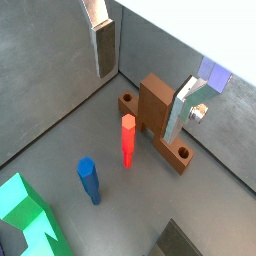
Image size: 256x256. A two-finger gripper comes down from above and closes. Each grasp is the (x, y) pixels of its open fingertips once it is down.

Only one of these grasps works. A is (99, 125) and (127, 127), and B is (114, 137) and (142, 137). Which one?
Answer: B

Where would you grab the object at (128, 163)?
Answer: [[115, 136], [140, 138]]

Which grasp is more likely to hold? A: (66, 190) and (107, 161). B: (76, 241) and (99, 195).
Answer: A

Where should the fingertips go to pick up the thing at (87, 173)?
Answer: [[74, 189], [104, 171]]

